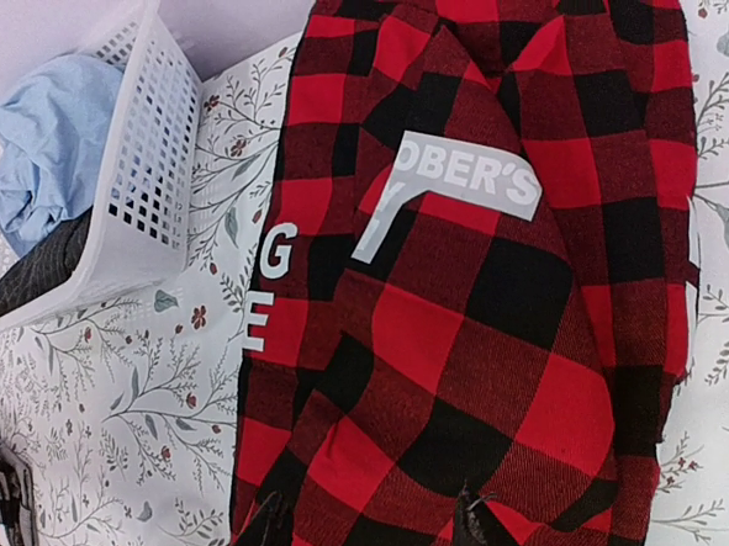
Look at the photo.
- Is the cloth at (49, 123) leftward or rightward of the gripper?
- Left
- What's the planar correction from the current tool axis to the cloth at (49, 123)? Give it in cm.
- 26.4 centimeters left / 10.4 centimeters up
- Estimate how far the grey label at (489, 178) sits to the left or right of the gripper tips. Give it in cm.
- 5.3 centimeters right
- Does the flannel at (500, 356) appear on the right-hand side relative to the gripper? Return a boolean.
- True
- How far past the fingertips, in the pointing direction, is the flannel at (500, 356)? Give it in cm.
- Around 7.5 centimeters
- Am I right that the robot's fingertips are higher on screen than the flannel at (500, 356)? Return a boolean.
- False
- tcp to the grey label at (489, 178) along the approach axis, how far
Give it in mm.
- Around 118 millimeters
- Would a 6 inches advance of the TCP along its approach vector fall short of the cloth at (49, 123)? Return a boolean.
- True
